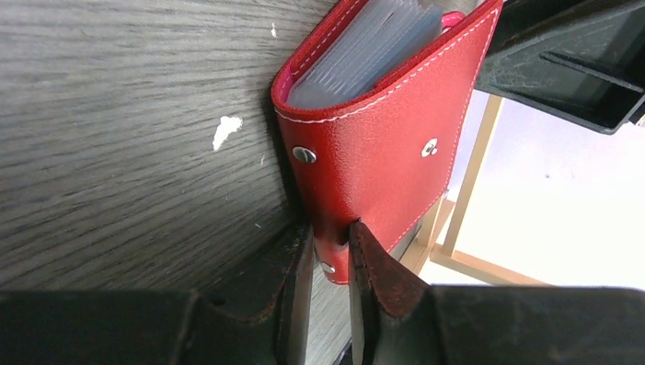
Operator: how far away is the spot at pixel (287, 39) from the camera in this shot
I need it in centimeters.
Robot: 10.5
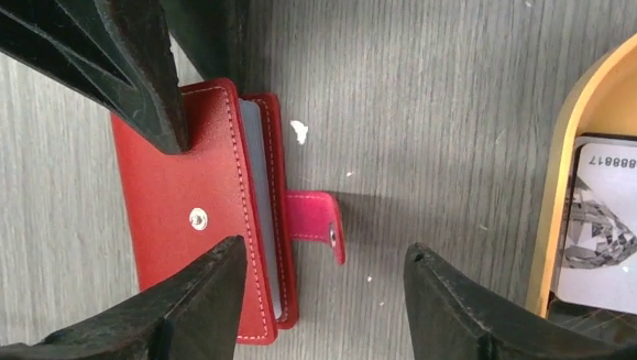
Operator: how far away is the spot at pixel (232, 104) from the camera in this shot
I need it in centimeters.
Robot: 17.5
